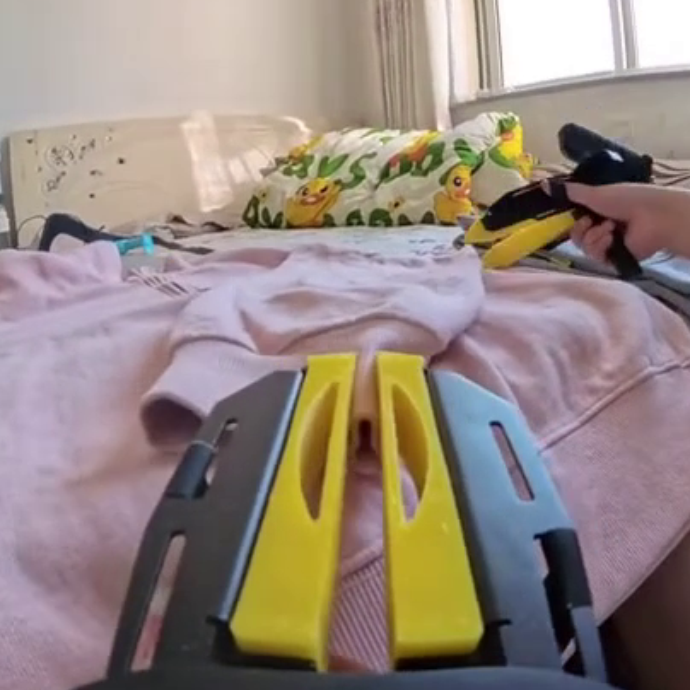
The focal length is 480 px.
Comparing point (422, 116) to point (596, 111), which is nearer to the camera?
point (596, 111)

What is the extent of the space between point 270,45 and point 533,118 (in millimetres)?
1863

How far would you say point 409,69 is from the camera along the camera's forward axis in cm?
269.2

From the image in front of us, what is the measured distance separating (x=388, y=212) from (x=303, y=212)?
448 mm

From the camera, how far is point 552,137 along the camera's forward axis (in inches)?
85.32

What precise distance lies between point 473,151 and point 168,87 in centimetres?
203.7

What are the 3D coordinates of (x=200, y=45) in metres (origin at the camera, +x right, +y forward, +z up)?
(-0.945, 2.685, 1.933)

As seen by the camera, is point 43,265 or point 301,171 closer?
point 43,265

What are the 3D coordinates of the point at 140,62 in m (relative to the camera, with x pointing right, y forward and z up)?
(-1.278, 2.535, 1.747)

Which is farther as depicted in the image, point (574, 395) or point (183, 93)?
point (183, 93)

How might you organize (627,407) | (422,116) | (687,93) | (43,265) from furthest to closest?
(422,116), (687,93), (43,265), (627,407)

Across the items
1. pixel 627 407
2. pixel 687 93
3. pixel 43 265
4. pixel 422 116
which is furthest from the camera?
pixel 422 116

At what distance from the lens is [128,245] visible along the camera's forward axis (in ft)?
6.138

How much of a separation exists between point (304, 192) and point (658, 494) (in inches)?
82.91

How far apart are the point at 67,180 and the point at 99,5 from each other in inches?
44.52

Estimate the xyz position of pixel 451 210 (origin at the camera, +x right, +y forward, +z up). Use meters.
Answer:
(0.406, 1.765, 0.511)

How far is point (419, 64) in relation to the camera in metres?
2.621

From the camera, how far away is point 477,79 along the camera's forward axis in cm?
270.2

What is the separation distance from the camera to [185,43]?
2.636m

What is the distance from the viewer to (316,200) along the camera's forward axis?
6.878 feet

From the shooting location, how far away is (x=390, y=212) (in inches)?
73.56

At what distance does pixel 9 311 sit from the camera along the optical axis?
1.822ft

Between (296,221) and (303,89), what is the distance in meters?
1.580
